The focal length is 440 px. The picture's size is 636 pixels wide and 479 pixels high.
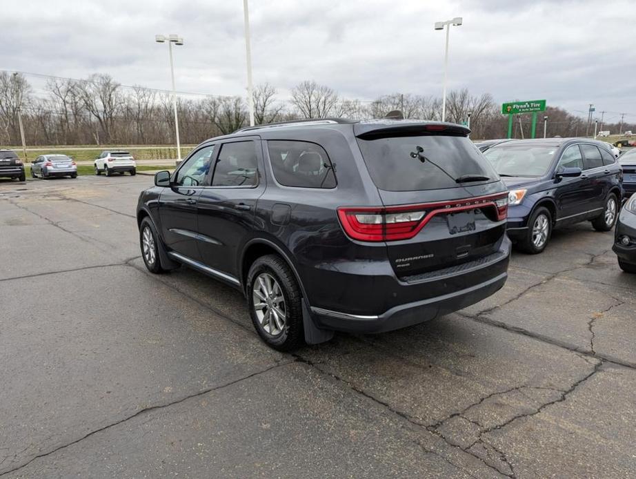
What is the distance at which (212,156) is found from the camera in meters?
4.63

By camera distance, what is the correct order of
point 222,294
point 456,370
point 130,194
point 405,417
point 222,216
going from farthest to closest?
1. point 130,194
2. point 222,294
3. point 222,216
4. point 456,370
5. point 405,417

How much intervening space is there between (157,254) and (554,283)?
5.09 meters

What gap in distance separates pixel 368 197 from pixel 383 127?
25.3 inches

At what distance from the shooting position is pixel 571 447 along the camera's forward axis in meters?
2.49

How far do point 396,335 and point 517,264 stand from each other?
3274 millimetres

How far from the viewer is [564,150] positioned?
754 centimetres

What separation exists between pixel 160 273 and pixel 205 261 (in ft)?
5.59

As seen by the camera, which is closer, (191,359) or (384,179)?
(384,179)

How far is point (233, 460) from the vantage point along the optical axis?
245 cm

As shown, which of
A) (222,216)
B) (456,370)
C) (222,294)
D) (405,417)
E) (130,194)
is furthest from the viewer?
(130,194)

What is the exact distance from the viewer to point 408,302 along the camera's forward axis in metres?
3.02

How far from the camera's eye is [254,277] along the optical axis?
3791mm

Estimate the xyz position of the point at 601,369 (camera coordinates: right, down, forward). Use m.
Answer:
(2.17, 0.99, 3.37)

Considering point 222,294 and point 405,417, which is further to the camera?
point 222,294

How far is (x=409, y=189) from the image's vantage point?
303 centimetres

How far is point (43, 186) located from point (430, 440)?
24.7 meters

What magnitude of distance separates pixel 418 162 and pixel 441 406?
1.70 meters

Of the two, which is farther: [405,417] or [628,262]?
[628,262]

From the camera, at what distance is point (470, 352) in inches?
144

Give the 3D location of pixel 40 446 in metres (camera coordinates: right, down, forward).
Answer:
(-1.62, 1.21, 2.57)

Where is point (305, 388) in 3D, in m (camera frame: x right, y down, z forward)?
(-0.09, 1.07, 3.16)

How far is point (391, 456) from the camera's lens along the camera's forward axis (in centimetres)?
245
